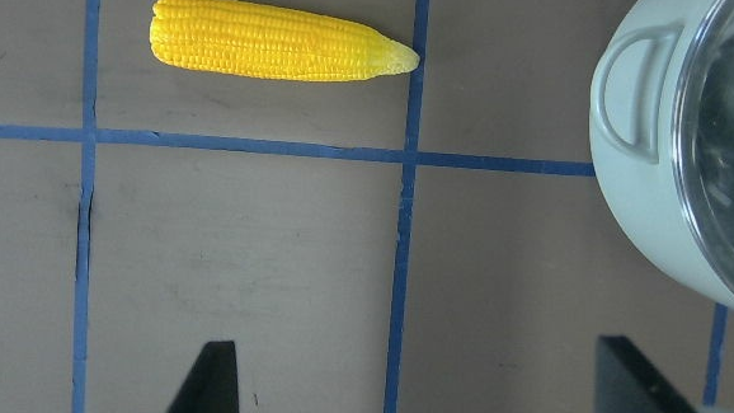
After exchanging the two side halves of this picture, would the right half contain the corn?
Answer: Yes
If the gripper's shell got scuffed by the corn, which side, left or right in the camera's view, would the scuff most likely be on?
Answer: Left
